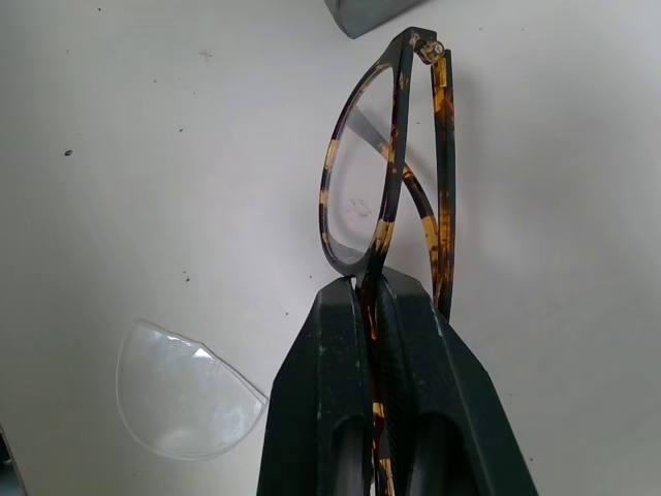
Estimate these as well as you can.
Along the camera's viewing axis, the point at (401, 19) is 13.6 cm out.
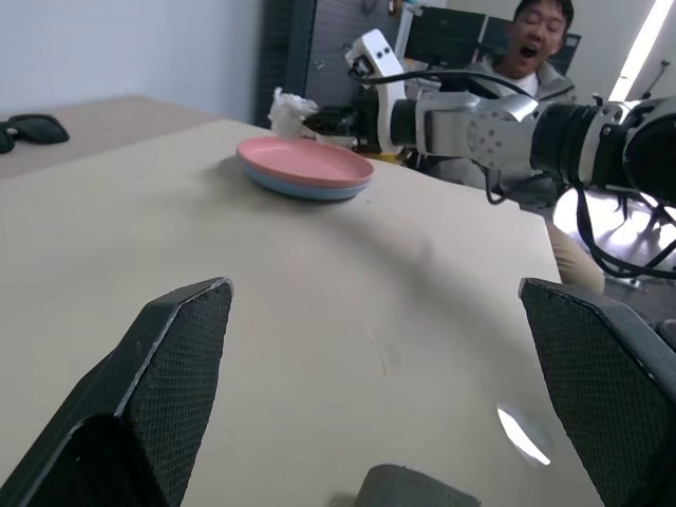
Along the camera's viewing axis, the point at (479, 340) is 34.1 cm out.
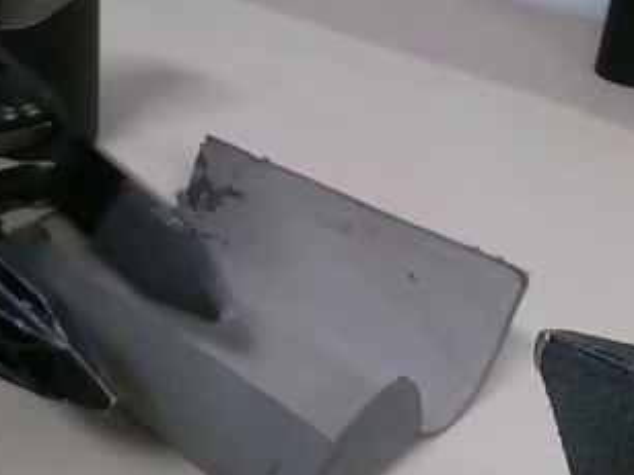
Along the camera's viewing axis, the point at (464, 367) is 25.1 cm out.
